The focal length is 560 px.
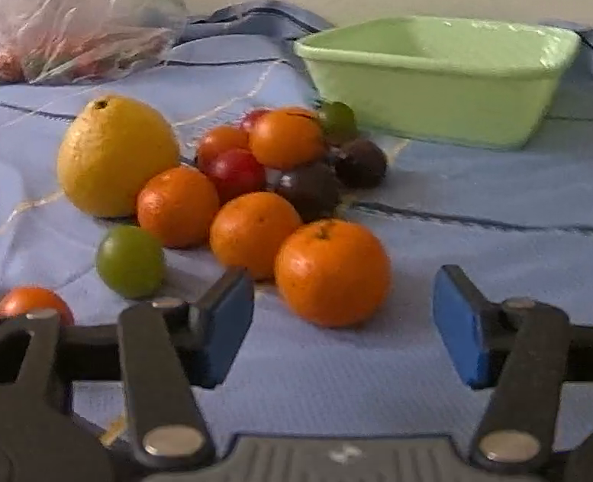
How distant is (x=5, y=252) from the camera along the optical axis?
0.877 feet

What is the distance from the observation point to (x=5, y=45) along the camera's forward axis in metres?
0.52

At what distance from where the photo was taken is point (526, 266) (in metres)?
0.22

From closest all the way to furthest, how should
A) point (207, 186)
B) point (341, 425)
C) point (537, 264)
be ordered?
point (341, 425)
point (537, 264)
point (207, 186)

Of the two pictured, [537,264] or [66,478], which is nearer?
[66,478]

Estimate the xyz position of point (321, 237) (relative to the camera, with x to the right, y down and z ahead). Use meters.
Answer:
(0.009, -0.001, 0.202)

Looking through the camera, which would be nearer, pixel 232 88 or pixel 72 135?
pixel 72 135

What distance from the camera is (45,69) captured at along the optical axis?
51.9cm

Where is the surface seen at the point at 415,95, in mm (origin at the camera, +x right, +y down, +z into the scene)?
(69, -84, 318)

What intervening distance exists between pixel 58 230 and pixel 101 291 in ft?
0.22

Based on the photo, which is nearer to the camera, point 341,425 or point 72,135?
point 341,425

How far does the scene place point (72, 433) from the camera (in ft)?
0.20

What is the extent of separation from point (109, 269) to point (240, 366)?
0.07 m

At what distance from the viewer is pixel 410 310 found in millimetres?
210

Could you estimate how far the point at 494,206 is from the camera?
26.5 centimetres

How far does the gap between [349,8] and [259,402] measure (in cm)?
44.7

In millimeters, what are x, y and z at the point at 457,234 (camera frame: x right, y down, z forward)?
(72, -2, 248)

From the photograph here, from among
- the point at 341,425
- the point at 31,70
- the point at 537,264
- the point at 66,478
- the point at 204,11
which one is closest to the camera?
the point at 66,478

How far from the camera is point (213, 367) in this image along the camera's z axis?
10.2cm

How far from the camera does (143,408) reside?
2.75 inches

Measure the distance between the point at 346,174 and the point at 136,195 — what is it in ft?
0.35

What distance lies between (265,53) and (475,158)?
0.865ft
